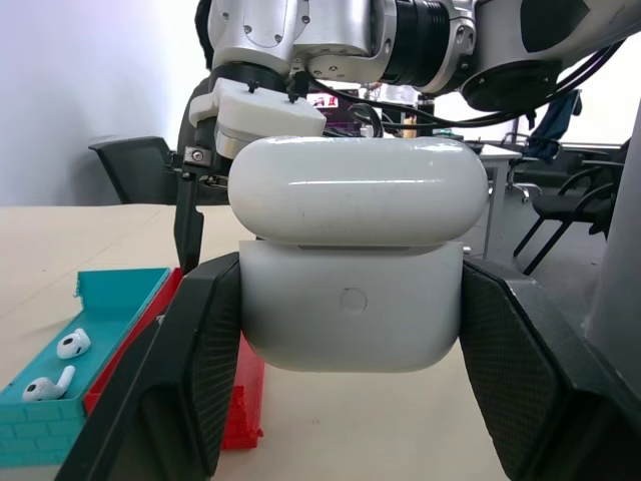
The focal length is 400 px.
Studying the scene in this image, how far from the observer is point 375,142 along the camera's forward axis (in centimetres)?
8.1

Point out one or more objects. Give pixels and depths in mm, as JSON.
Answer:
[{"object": "case", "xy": [353, 272], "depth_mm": 84}]

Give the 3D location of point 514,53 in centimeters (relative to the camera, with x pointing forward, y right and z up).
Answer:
(25.6, 13.1, 12.5)

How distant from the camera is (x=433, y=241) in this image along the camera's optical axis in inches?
3.16

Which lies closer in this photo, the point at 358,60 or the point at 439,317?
the point at 439,317

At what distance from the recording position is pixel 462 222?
78mm

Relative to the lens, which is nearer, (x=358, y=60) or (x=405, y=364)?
(x=405, y=364)

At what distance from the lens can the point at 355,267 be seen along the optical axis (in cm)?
8.4

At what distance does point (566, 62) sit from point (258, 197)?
269 mm

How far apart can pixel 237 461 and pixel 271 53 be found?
0.227 m

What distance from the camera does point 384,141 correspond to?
8.1 cm

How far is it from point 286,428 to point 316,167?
205mm

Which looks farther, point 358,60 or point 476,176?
point 358,60

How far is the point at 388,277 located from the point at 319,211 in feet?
0.067

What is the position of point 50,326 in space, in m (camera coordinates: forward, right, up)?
(0.355, -0.242, -0.076)

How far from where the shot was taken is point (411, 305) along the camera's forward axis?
0.084m

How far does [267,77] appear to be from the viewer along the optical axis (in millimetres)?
224

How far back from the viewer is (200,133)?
23.0 cm
